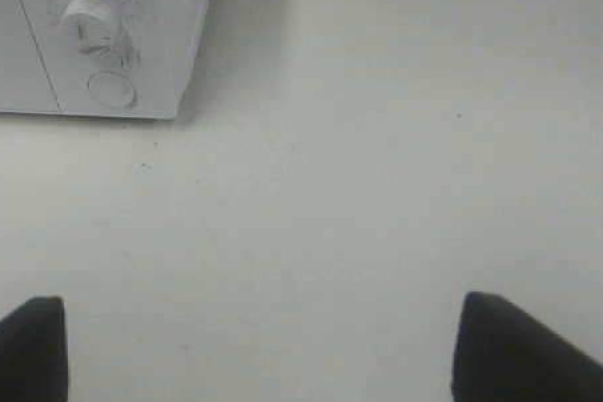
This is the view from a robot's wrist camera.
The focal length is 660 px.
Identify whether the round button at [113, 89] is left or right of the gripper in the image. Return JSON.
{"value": "left"}

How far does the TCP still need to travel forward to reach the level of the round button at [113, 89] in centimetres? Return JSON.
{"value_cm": 38.7}

